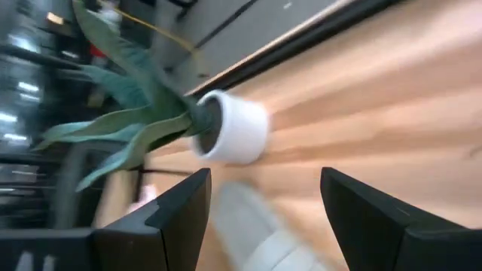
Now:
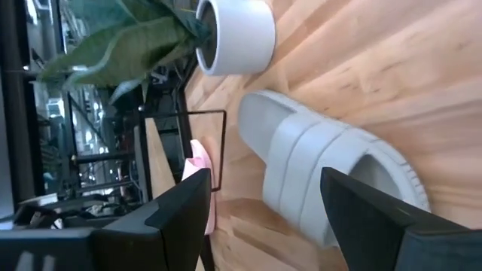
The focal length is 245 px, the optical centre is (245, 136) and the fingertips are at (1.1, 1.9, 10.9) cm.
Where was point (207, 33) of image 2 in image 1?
[209, 124]
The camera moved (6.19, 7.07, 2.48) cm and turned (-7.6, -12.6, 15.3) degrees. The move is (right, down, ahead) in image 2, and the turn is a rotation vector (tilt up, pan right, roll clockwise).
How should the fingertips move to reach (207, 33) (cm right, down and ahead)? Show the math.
Same point in image 1: (209, 124)
Lens distortion: small
Without the rotation = (209, 124) rotated by (7.6, 12.6, -15.3) degrees = (256, 94)
Parallax in y = 94 - 33 = 61 px
Pixels from centre = 94 - 136 = -42 px
Depth = (focal length × move down - pixels from centre × move ahead) / parallax = (245 × 7.07 - (-42) × 2.48) / 61 = (1732.15 - (-104.16)) / 61 = 1836.31 / 61 = 30.1 cm
Right of the camera = (x - centre x) × depth / focal length = (207 - 245) × 30.1 / 245 = -4.7 cm
Down from the camera = (y - centre y) × depth / focal length = (33 - 136) × 30.1 / 245 = -12.7 cm
Offset = (right, down, depth) - fingertips = (-4.7, -12.7, 30.1) - (1.1, 1.9, 10.9) = (-5.8, -14.6, 19.2) cm
If I closed now, would that point be between the fingertips? no
